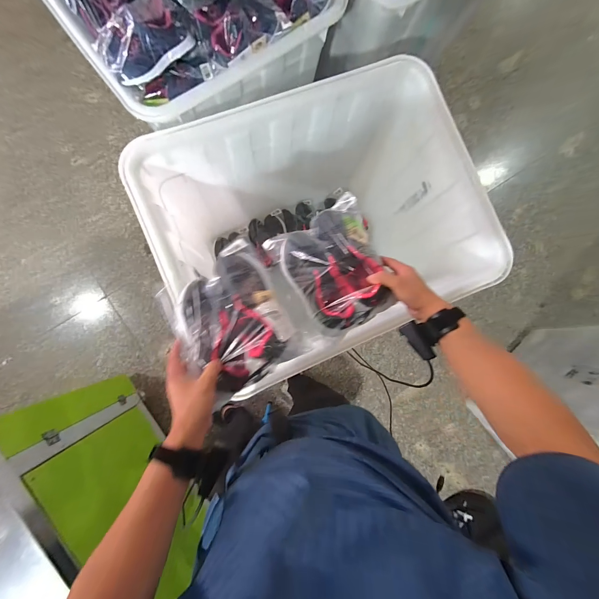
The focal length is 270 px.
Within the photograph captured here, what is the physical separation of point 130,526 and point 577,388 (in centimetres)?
149.3

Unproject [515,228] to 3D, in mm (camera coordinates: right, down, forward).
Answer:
(1219, -399, 1521)

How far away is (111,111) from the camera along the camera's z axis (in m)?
1.372

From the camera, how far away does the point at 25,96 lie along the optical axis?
135.7 cm

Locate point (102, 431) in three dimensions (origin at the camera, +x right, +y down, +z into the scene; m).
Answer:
(-0.621, 0.416, 0.851)

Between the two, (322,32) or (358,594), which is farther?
(322,32)

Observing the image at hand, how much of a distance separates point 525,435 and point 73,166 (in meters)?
1.913

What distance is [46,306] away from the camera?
4.102 ft

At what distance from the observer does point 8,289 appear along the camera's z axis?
1.272m

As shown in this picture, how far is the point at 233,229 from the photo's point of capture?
4.194 feet

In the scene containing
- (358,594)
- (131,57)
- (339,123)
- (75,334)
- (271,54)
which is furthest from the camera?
(75,334)

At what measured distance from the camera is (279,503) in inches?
12.25

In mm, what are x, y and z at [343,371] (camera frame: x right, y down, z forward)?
(224, 368, 1385)

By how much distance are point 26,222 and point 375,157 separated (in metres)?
1.671

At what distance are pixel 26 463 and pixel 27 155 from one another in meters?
1.487

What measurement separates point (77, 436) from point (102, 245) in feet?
2.947

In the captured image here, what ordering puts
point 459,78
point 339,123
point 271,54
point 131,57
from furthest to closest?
point 459,78
point 339,123
point 271,54
point 131,57

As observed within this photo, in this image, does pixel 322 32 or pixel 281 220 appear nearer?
pixel 322 32

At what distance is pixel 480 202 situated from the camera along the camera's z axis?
31.08 inches

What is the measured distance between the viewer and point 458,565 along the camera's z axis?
20.5cm

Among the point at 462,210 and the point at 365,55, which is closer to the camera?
the point at 462,210

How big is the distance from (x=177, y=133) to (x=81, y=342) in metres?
1.097

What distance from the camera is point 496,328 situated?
1.501m
